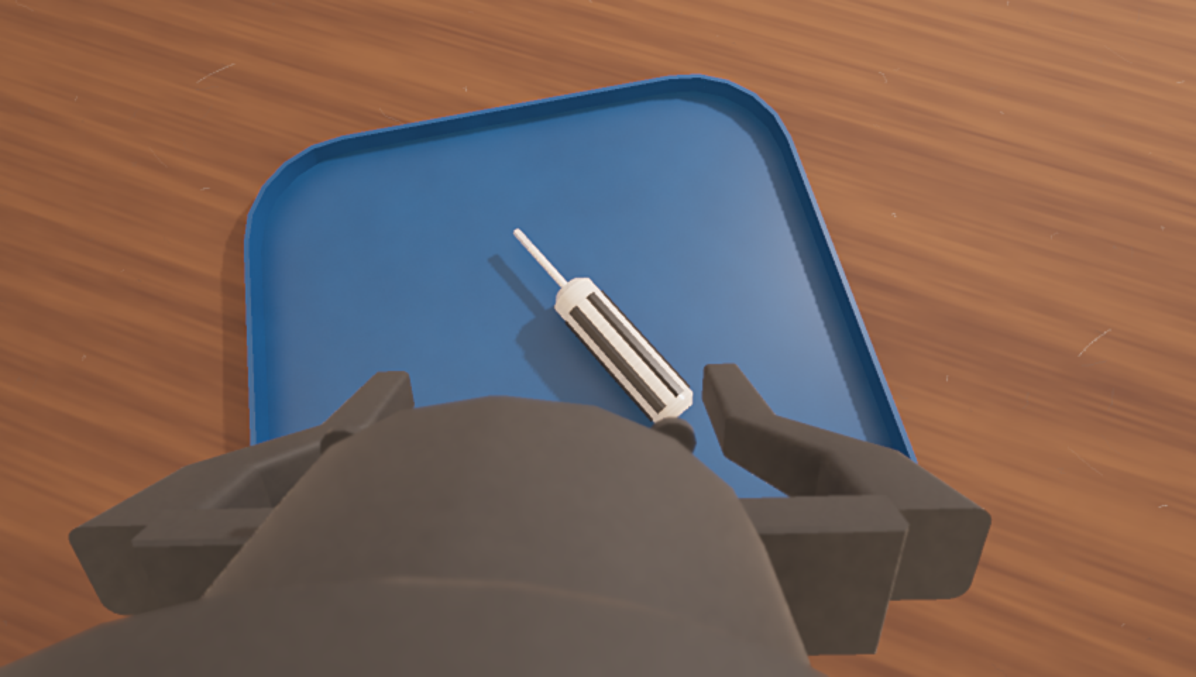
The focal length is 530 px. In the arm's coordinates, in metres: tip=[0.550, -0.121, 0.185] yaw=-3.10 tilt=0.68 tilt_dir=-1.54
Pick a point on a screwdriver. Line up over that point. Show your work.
Screwdriver: at (618, 344)
Where the gripper would land if it went straight down: (574, 435)
Offset right in the image ≈ 0.017 m
Offset up in the image ≈ 0.030 m
Image right, in the arm's axes = (cos(yaw), sin(yaw)) = (cos(-3.10), sin(-3.10)) = (-0.999, -0.042)
Image up, in the arm's axes = (-sin(yaw), cos(yaw)) = (0.042, -0.999)
Move = offset right × image right + offset up × image up = 0.017 × (-0.999, -0.042) + 0.030 × (0.042, -0.999) = (-0.016, -0.031) m
Goal = tip + move = (0.550, -0.121) + (-0.016, -0.031) = (0.534, -0.152) m
Length of the move = √((-0.016)² + (-0.031)²) = 0.035 m
Already lined up (within 0.02 m)? 0.035 ≥ 0.02, so no
